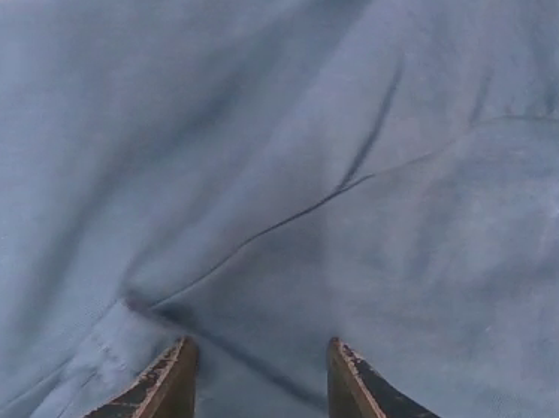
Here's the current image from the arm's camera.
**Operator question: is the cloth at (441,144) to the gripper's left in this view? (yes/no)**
No.

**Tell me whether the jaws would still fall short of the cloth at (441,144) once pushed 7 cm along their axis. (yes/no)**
No.

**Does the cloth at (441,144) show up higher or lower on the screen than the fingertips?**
Higher.

